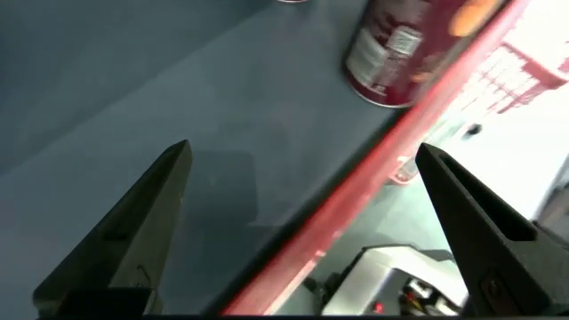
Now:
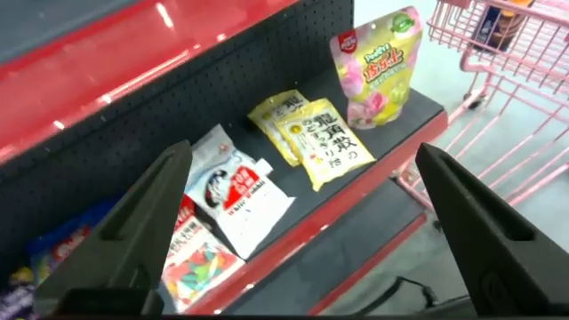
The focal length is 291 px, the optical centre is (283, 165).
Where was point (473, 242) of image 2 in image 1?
on the gripper
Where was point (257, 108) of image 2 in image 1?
hidden
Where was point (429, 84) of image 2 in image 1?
hidden
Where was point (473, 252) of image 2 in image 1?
on the gripper
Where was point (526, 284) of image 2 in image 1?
on the gripper
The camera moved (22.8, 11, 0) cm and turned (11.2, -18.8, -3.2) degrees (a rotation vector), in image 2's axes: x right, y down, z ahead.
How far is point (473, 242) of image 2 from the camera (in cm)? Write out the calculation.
Same point in image 1: it moves with the camera, so can't triangulate
Depth ≈ 9.0 cm
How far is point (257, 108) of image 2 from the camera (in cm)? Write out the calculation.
Same point in image 1: hidden, so can't triangulate
Depth ≈ 66.9 cm
